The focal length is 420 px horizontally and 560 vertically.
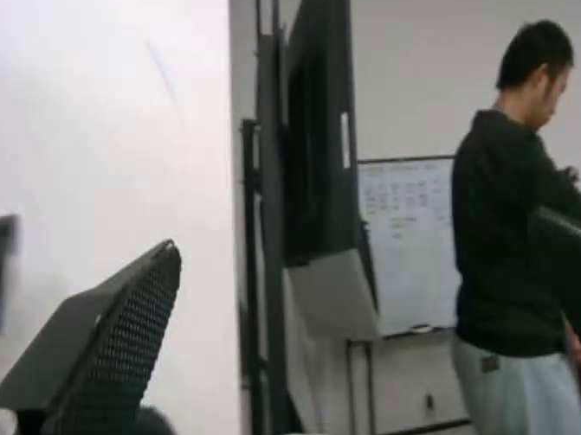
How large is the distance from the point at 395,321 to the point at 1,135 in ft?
8.057

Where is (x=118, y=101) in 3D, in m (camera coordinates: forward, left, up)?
(0.758, 0.304, 0.154)

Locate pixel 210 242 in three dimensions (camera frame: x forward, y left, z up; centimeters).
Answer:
(76.6, 14.1, -3.4)

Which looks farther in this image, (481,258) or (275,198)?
(481,258)

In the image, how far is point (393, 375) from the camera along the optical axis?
2.930 m

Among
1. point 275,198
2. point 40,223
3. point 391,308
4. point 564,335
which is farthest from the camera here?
point 391,308

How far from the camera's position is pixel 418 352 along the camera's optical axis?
9.720ft

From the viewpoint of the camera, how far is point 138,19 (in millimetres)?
777

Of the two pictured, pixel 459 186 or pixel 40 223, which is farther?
pixel 459 186

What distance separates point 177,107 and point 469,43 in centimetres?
289.9

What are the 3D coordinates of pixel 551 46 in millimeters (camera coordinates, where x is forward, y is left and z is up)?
(1238, -805, 397)

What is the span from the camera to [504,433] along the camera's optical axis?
118.3 cm

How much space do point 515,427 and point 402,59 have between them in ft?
7.431

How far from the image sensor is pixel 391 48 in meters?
3.000

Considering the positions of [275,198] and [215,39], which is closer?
[215,39]

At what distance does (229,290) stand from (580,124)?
11.038 feet

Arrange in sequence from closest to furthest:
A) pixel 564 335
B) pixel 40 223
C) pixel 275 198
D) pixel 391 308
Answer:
pixel 40 223 → pixel 275 198 → pixel 564 335 → pixel 391 308

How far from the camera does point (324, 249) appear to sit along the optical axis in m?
0.797

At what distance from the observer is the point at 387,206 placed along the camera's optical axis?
9.244 ft

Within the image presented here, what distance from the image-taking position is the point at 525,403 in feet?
3.793

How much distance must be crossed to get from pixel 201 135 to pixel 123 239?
191 mm

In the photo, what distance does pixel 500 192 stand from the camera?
1.178 m

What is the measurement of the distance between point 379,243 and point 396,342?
56.8 centimetres
